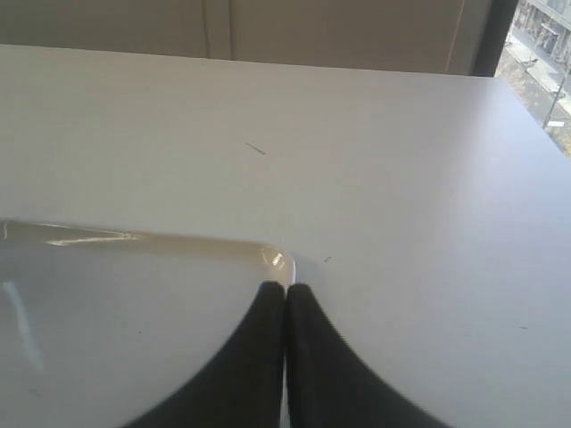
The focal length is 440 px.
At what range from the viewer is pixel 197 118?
0.57 meters

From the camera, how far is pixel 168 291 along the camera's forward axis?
1.093 ft

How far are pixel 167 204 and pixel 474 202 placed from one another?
0.30m

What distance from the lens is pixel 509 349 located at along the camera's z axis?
297 millimetres

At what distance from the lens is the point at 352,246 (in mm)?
376

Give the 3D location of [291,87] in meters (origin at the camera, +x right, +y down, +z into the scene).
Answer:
(0.011, -0.160, 0.657)

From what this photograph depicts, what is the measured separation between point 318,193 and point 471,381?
217 millimetres

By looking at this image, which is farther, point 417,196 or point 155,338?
point 417,196

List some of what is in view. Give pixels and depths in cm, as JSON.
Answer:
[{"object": "tray", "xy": [135, 313], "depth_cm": 31.6}]

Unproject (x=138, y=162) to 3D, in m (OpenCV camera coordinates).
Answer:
(-0.158, -0.035, 0.480)

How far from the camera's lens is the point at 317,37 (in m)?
0.77

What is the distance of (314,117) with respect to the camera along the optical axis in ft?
1.90

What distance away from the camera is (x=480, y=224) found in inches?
15.92

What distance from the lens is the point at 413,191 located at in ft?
1.46

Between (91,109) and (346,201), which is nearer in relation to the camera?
(346,201)

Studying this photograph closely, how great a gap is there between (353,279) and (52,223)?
0.26m

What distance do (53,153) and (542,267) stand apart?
0.49 metres
